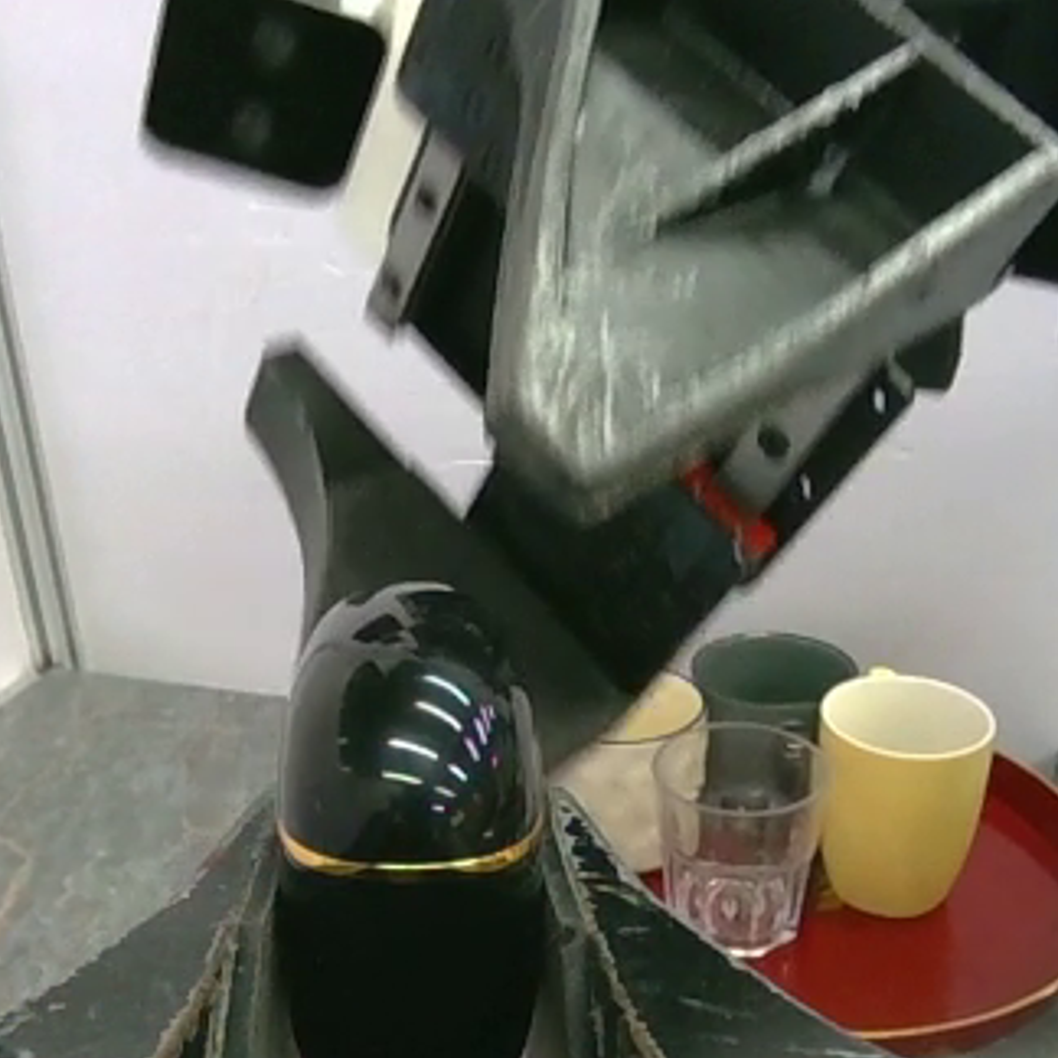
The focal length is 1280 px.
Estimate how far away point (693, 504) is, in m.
0.210
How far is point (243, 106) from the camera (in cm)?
24.3
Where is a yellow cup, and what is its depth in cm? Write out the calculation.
Location: (909, 739)
Edges: (907, 677), (907, 915)
Size in the image = 915 - 677 = 238 px
Actual size: about 11.9 cm
Distance = focal length * actual size / size in the image = 1280 * 11.9 / 238 = 64.0 cm
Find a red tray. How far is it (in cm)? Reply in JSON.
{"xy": [951, 981], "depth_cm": 59.9}
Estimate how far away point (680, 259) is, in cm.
13.6
